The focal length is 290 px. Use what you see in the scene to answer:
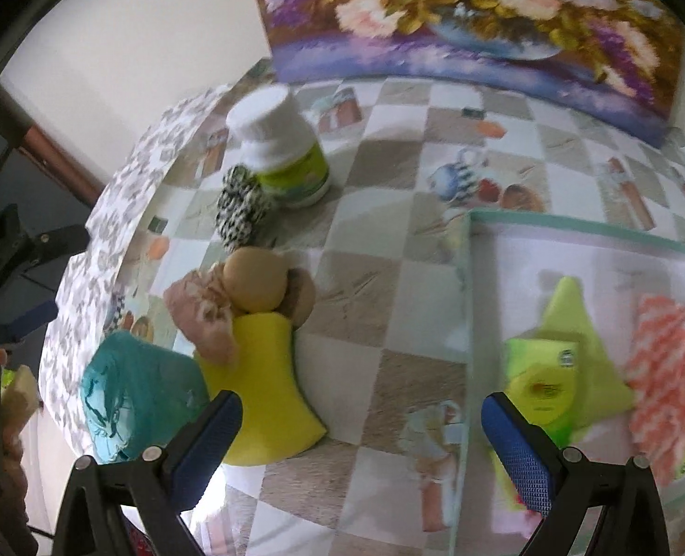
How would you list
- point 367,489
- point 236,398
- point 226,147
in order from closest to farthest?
point 236,398 < point 367,489 < point 226,147

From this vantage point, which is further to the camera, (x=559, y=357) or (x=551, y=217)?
(x=551, y=217)

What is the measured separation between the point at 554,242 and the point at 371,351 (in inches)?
6.46

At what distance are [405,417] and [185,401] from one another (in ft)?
0.474

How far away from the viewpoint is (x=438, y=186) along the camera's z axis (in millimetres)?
225

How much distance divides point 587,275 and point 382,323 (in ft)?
0.543

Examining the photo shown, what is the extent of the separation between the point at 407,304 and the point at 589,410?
0.503 feet

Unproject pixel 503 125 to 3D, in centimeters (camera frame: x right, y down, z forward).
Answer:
(16.6, -16.8, 23.9)

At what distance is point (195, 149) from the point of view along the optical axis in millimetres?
323

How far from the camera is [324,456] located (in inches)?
6.39

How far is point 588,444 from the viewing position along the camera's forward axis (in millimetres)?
114

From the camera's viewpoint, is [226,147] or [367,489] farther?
[226,147]

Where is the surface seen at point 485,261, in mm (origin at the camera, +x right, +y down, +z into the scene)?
(100, -13, 186)

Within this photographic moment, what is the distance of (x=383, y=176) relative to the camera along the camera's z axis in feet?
0.795

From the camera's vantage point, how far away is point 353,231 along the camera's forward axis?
226 millimetres

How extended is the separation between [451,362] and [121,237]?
443 millimetres

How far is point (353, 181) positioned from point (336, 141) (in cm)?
6.6

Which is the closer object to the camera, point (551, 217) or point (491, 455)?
point (491, 455)

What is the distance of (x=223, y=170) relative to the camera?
1.004ft

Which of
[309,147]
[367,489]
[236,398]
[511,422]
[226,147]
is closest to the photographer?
[511,422]

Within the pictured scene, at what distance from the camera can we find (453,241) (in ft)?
0.662

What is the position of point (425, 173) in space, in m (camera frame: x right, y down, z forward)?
(0.071, -0.093, 0.233)

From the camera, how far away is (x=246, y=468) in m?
0.169
